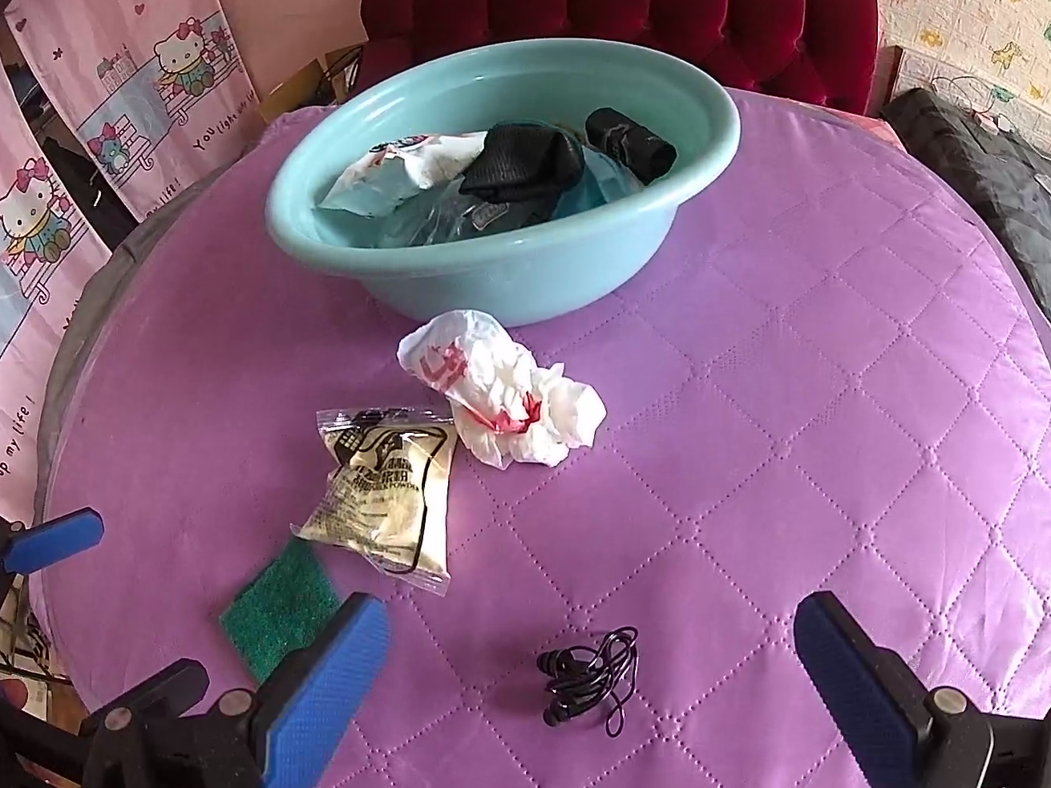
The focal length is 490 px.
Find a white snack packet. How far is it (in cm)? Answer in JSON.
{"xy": [517, 409], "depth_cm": 20.3}
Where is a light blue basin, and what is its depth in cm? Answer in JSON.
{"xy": [544, 272], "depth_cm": 20.5}
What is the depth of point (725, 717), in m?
0.18
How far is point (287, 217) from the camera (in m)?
0.19
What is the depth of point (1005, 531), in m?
0.19
